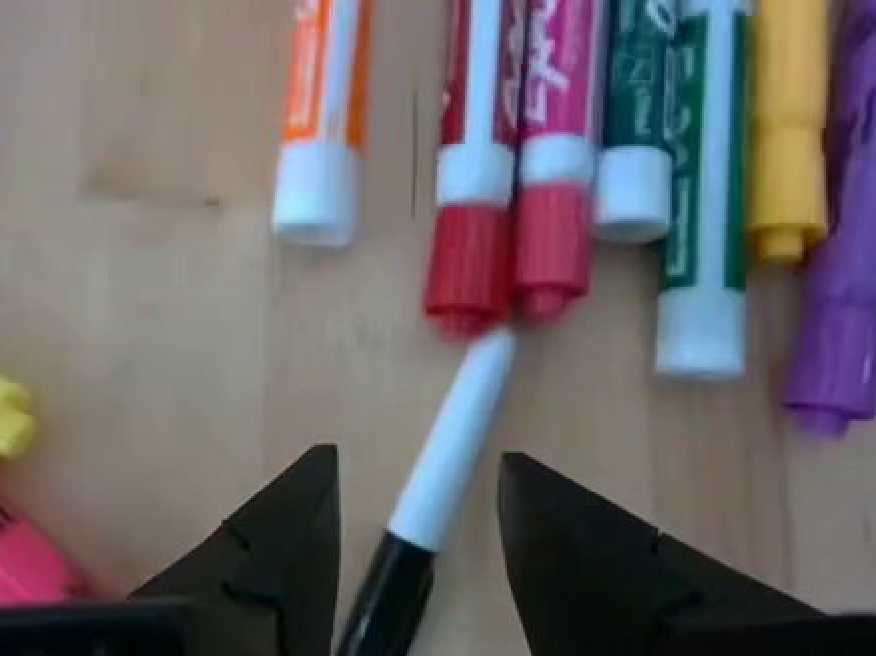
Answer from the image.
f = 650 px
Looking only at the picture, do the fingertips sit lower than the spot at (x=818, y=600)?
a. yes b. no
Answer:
b
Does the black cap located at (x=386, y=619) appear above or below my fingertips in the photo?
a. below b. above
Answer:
a
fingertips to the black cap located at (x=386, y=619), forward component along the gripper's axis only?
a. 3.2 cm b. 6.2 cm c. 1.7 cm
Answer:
c
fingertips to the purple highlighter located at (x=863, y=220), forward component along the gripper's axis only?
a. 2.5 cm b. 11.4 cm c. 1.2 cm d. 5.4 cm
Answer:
d
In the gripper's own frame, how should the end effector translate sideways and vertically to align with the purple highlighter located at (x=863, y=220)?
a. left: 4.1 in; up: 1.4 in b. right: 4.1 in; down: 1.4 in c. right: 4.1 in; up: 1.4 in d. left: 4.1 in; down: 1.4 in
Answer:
c
